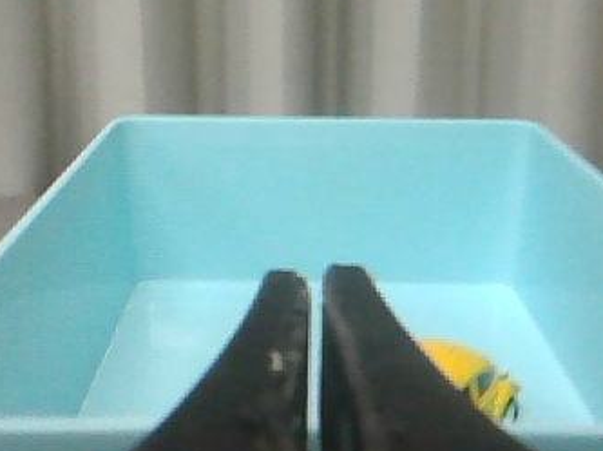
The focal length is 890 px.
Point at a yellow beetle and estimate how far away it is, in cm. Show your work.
Position in the image: (471, 370)
Edges: (429, 339), (517, 411)
Span in pixels = √((517 − 429)² + (411 − 339)²) = 114 px
Physical span ≈ 4.5 cm
Depth = focal length × physical span ÷ span in pixels = 890 × 4.5 ÷ 114 = 35.1 cm
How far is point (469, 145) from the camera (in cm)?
50.4
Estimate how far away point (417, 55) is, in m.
0.686
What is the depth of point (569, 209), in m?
0.428
